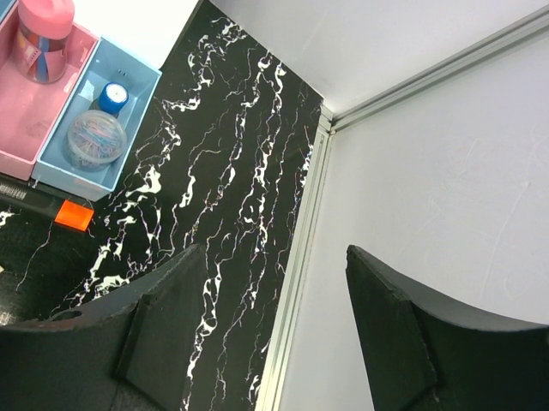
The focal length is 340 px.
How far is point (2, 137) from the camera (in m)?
0.361
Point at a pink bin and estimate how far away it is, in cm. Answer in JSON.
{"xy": [31, 106], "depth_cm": 38.4}
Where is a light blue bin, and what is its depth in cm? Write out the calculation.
Location: (111, 63)
Endpoints: (66, 191), (134, 57)
Size in pixels = sqrt((134 - 66)**2 + (191 - 57)**2) = 150 px
Actual size ~ 17.8 cm
Depth = focal length * actual size / size in pixels = 340 * 17.8 / 150 = 40.3 cm
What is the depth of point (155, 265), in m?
0.442
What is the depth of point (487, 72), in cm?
53.0
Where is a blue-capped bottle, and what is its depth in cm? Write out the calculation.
Location: (111, 100)
Endpoints: (103, 111), (120, 85)
Size in pixels = sqrt((120 - 103)**2 + (111 - 85)**2) = 31 px
Actual size ~ 3.6 cm
Depth = focal length * actual size / size in pixels = 340 * 3.6 / 31 = 39.5 cm
